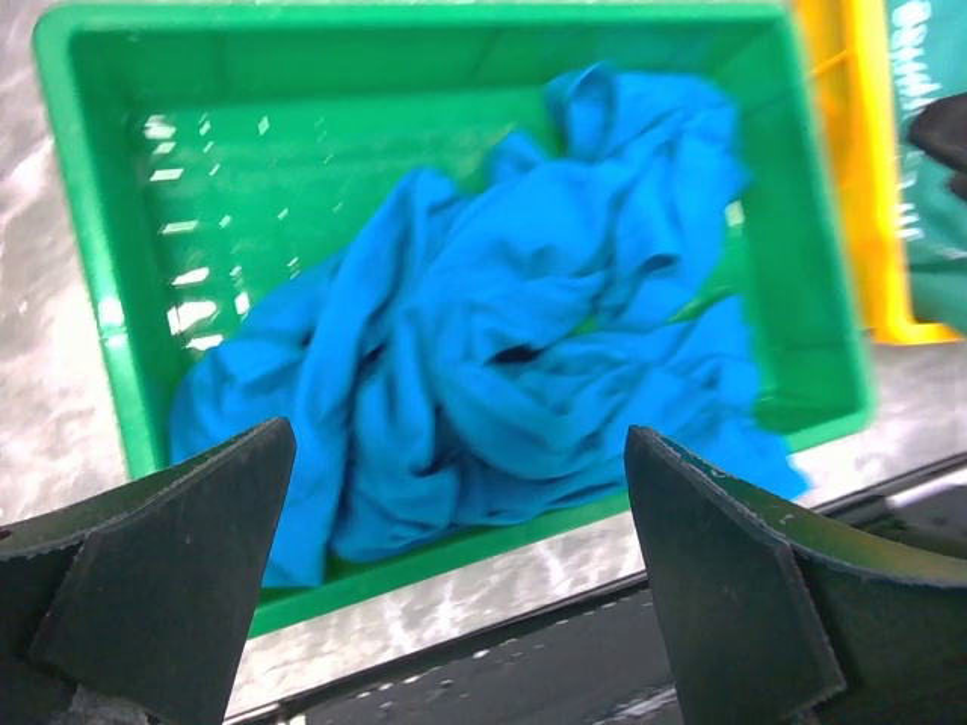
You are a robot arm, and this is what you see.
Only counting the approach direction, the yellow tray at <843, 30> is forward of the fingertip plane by 12.6 inches.
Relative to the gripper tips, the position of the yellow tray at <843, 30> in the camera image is higher.
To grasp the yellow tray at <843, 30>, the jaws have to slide right.
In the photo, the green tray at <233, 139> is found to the left of the gripper.
